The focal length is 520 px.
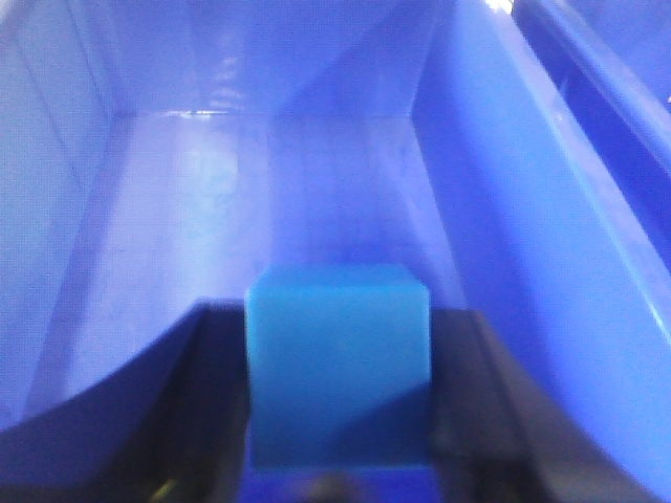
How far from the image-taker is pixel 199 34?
468mm

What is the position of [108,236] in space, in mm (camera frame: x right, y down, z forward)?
(-176, 7, 431)

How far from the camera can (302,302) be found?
0.302 feet

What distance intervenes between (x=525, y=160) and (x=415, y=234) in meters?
0.154

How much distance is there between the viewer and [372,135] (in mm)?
545

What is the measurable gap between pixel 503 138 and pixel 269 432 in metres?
0.303

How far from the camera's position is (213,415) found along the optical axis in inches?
3.15

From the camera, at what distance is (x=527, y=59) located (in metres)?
0.342

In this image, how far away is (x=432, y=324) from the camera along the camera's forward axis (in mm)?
107

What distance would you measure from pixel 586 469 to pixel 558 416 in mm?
15

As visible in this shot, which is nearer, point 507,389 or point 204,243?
point 507,389

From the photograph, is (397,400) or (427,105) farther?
(427,105)

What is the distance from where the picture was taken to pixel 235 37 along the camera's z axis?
475 millimetres

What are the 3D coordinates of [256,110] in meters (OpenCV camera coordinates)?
(-0.069, -0.122, 0.541)

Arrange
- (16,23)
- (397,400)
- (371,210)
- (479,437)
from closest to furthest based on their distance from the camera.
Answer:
(479,437)
(397,400)
(16,23)
(371,210)

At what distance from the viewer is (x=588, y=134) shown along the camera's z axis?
1.176 feet

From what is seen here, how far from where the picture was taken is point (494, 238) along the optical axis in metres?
0.361

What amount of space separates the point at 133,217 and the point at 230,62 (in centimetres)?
17.2

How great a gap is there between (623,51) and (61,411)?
64.8 cm

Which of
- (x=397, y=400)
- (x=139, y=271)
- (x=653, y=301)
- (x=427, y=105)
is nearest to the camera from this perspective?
(x=397, y=400)

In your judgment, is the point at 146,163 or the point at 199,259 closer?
the point at 199,259

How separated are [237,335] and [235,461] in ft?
0.080

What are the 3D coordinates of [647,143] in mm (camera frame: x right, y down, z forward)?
(192, -50, 308)
